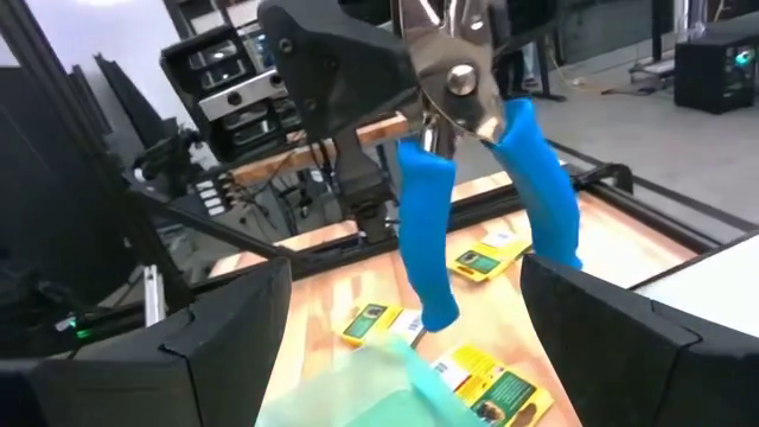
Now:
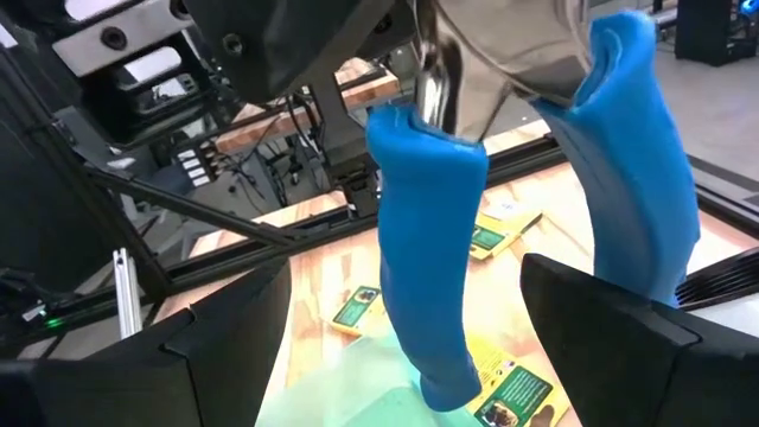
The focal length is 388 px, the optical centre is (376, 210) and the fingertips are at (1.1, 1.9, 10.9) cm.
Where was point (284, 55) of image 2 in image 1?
[343, 110]
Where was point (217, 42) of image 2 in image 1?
[301, 102]
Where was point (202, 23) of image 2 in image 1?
[290, 90]
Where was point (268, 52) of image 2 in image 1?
[331, 108]
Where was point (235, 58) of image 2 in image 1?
[310, 112]
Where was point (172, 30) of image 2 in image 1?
[269, 94]
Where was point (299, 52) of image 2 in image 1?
[355, 109]
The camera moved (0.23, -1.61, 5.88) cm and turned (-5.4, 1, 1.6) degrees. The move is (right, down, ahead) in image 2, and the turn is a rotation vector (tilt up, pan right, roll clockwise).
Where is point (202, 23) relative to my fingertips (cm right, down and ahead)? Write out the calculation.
Match in image 1: (290, 90)
Lens distortion: small
Without the rotation = (290, 90) rotated by (5.4, -1, -1.6) degrees = (276, 51)
Disparity in x = 276 - 202 = 74 px
Pixels from centre = 276 - 376 = -100 px
Depth = (focal length * move right - pixels from centre * move ahead) / disparity = (388 * 0.23 - (-100) * 5.88) / 74 = (89.24 - (-588)) / 74 = 677.24 / 74 = 9.2 cm
Right of the camera = (x - centre x) * depth / focal length = (202 - 376) * 9.2 / 388 = -4.1 cm
Down from the camera = (y - centre y) * depth / focal length = (23 - 210) * 9.2 / 388 = -4.4 cm
From the fingertips = (right, down, depth) - fingertips = (-4.1, -4.4, 9.2) - (1.1, 1.9, 10.9) = (-5.2, -6.3, -1.7) cm
Between the fingers? no
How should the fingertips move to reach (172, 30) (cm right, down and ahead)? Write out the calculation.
Match in image 1: (269, 94)
Lens distortion: small
Without the rotation = (269, 94) rotated by (5.4, -1, -1.6) degrees = (254, 55)
Disparity in x = 254 - 172 = 82 px
Pixels from centre = 254 - 376 = -122 px
Depth = (focal length * move right - pixels from centre * move ahead) / disparity = (388 * 0.23 - (-122) * 5.88) / 82 = (89.24 - (-717.36)) / 82 = 806.6 / 82 = 9.8 cm
Right of the camera = (x - centre x) * depth / focal length = (172 - 376) * 9.8 / 388 = -5.2 cm
Down from the camera = (y - centre y) * depth / focal length = (30 - 210) * 9.8 / 388 = -4.5 cm
From the fingertips = (right, down, depth) - fingertips = (-5.2, -4.5, 9.8) - (1.1, 1.9, 10.9) = (-6.3, -6.4, -1.1) cm
Between the fingers? no
